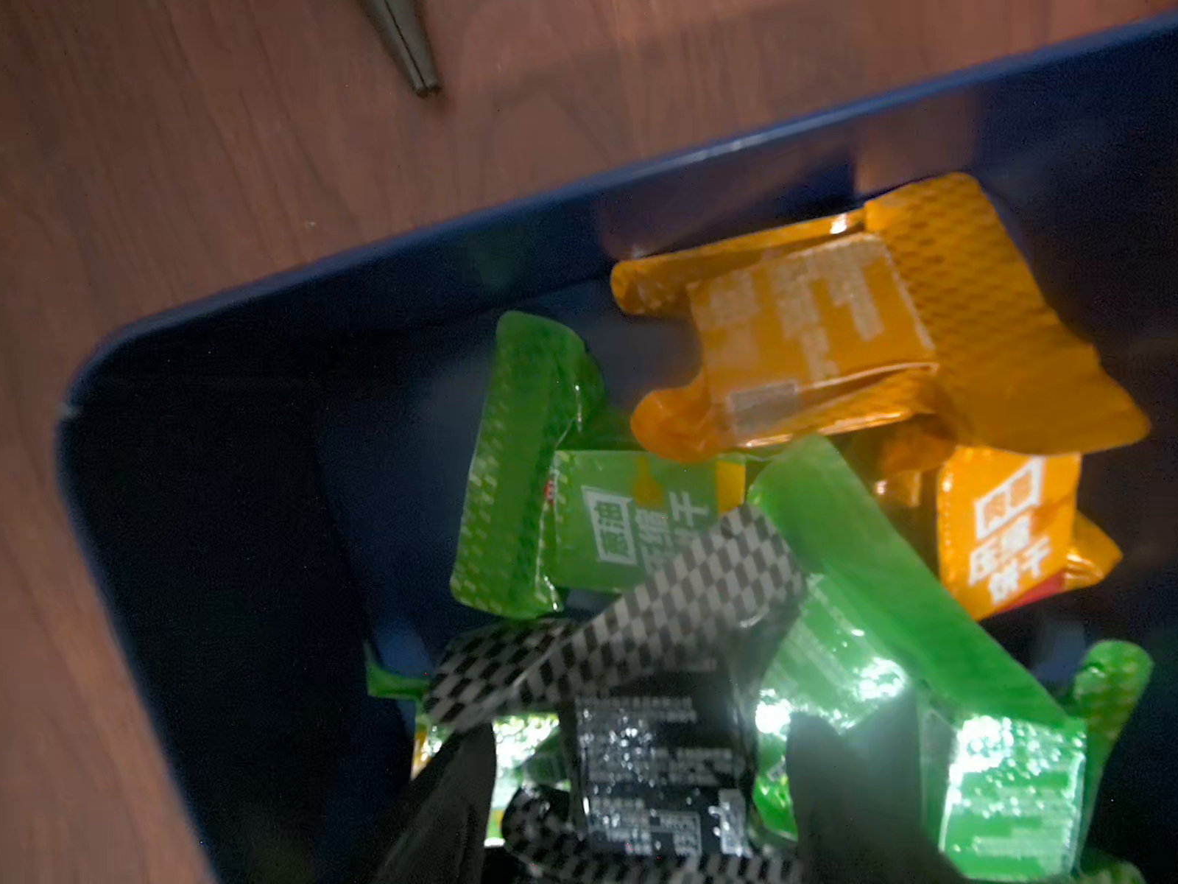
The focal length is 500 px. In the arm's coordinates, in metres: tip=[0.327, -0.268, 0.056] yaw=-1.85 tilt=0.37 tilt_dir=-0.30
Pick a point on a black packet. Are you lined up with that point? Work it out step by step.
Black packet: pixel (660, 796)
Spot straight below the gripper: (647, 729)
Error right in the image ≈ 0.002 m
Error up in the image ≈ -0.013 m
Image right, in the arm's axes = (cos(yaw), sin(yaw)) = (cos(-1.85), sin(-1.85)) = (-0.276, -0.961)
Image up, in the arm's axes = (-sin(yaw), cos(yaw)) = (0.961, -0.276)
Move = error right × image right + error up × image up = 0.002 × (-0.276, -0.961) + (-0.013) × (0.961, -0.276) = (-0.013, 0.002) m
Goal = tip + move = (0.327, -0.268) + (-0.013, 0.002) = (0.314, -0.266) m
Distance to move = √((-0.013)² + 0.002²) = 0.013 m
Lined up (within 0.02 m)? 0.013 < 0.02, so yes
